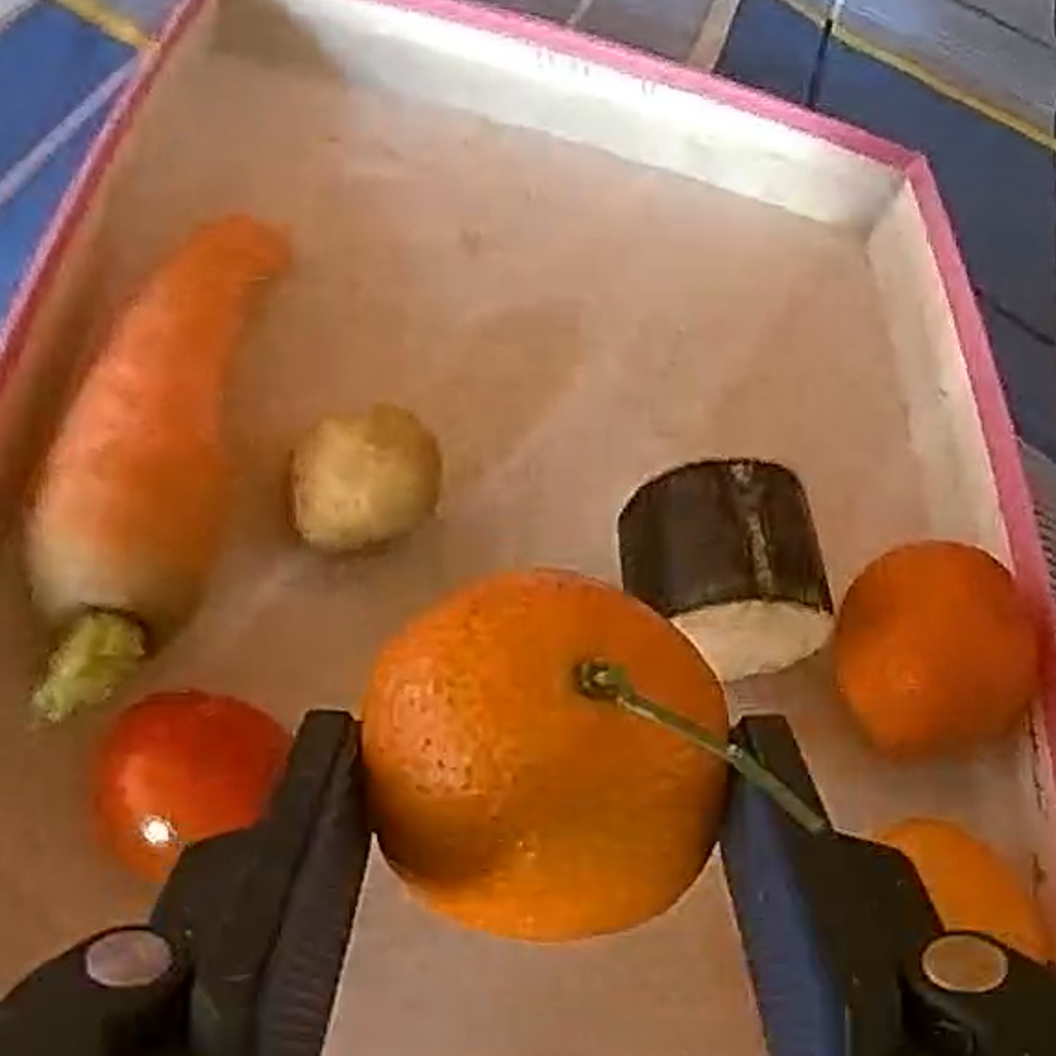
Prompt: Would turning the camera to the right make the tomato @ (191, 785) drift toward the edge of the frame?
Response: yes

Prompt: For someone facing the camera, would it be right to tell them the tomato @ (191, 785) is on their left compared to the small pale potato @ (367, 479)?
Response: no

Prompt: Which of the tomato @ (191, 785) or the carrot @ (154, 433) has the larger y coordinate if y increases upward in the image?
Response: the carrot

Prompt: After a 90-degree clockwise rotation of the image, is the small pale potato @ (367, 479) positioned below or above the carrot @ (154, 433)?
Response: below

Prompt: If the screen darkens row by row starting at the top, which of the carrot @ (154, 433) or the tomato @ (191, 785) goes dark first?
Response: the carrot

